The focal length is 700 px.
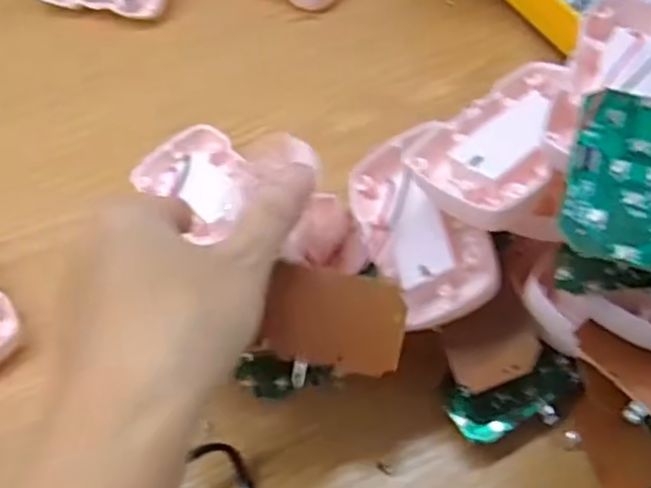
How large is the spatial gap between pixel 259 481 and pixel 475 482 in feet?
0.321

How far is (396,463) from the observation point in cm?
31.9

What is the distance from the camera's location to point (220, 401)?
13.49 inches

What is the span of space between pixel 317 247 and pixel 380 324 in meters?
0.076

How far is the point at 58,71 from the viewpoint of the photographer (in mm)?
481

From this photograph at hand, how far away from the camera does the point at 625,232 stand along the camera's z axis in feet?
0.719

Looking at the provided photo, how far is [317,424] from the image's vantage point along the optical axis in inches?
13.03

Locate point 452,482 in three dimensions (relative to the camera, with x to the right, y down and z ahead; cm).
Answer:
(5.8, 10.9, 31.1)

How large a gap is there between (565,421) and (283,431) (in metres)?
0.132

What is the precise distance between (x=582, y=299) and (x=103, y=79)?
339 mm

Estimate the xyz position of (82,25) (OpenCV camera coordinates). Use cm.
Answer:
(-16.0, -14.4, 50.3)

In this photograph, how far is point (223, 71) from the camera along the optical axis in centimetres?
47.2

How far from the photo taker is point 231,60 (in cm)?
47.6

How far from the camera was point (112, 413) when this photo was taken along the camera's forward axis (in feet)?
0.620

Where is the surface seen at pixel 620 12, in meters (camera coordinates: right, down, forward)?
(0.119, -0.093, 0.278)

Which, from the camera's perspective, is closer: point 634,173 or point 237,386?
point 634,173

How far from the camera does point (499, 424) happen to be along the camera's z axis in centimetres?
30.6

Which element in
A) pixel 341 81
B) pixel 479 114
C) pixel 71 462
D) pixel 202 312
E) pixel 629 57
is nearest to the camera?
pixel 71 462

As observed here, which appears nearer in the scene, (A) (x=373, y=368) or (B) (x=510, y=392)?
(A) (x=373, y=368)

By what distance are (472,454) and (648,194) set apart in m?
0.148

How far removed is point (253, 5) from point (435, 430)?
317mm

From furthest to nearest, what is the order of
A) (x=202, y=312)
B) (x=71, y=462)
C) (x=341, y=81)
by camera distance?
(x=341, y=81) → (x=202, y=312) → (x=71, y=462)

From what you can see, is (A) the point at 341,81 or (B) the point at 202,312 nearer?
(B) the point at 202,312
